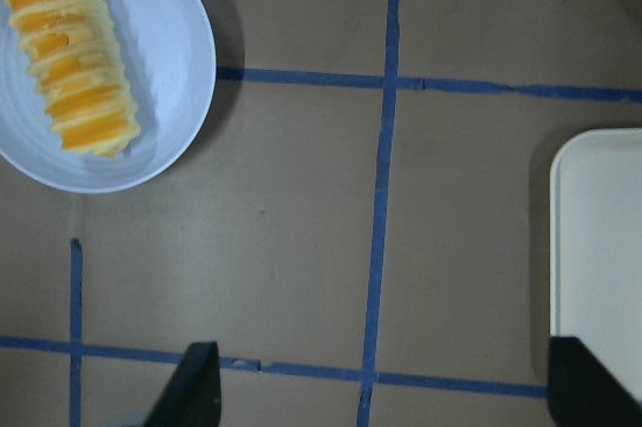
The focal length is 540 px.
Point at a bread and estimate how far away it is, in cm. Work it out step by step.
Position in the image: (62, 21)
Edge pixels: (30, 73), (116, 40)
Span in the image = sqrt((116 - 30)**2 + (73 - 40)**2) = 92 px
Physical span ~ 6.4 cm
Distance = focal length * physical span / span in the image = 540 * 6.4 / 92 = 37.6 cm
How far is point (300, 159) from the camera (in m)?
0.423
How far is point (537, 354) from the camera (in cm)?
42.3
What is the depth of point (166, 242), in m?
0.437
